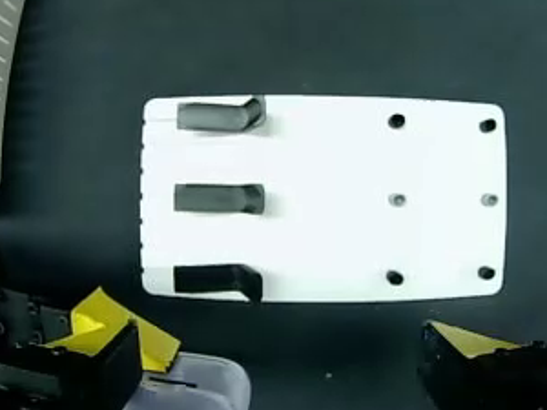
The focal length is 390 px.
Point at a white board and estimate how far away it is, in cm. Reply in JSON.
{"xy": [372, 197], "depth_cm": 28.7}
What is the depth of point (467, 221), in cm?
28.2
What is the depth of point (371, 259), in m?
0.29
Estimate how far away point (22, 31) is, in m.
0.32
